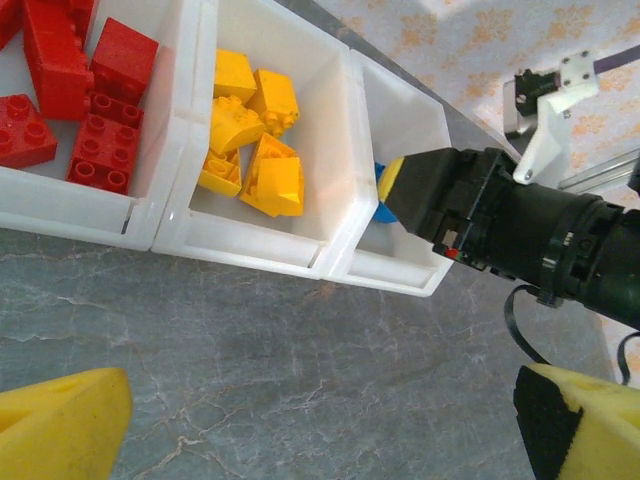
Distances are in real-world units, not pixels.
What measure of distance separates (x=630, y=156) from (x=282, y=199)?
2.423 feet

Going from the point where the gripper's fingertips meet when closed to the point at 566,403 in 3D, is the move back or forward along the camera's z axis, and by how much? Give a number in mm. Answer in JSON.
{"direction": "back", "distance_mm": 19}

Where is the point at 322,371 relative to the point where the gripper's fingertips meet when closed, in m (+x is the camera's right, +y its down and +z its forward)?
(0.004, 0.063, 0.199)

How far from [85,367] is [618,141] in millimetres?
842

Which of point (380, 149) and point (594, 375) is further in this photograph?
point (594, 375)

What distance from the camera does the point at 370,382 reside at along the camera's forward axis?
31.6cm

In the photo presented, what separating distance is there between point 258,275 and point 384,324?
0.423 feet

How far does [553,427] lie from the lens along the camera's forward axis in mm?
79

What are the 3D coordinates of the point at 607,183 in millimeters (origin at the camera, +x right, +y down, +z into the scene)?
(554, -109, 738)

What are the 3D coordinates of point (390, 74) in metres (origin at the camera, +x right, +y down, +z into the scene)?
(0.065, -0.143, 0.337)

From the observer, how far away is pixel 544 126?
222 millimetres

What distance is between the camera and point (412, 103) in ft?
1.19

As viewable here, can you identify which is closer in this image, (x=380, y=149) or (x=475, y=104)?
(x=380, y=149)

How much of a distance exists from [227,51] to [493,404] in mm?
414

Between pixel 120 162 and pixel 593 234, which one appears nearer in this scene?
pixel 593 234

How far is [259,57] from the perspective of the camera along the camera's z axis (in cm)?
30.5

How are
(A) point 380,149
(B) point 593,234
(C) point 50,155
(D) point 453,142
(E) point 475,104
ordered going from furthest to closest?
(E) point 475,104 > (D) point 453,142 > (A) point 380,149 > (C) point 50,155 > (B) point 593,234

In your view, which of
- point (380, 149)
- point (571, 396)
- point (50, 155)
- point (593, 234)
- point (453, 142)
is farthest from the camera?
point (453, 142)

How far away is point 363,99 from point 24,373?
272mm

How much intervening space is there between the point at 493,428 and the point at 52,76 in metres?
0.46

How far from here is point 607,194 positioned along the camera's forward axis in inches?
29.19

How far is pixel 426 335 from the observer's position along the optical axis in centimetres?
37.7

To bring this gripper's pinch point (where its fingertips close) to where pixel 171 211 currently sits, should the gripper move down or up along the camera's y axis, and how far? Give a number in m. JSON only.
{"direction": "up", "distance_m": 0.050}

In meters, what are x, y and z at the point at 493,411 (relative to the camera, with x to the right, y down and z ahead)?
(0.183, 0.175, 0.400)

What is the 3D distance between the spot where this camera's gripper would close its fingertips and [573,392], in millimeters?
52

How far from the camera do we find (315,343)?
29.7 centimetres

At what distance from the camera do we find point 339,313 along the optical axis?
0.32 metres
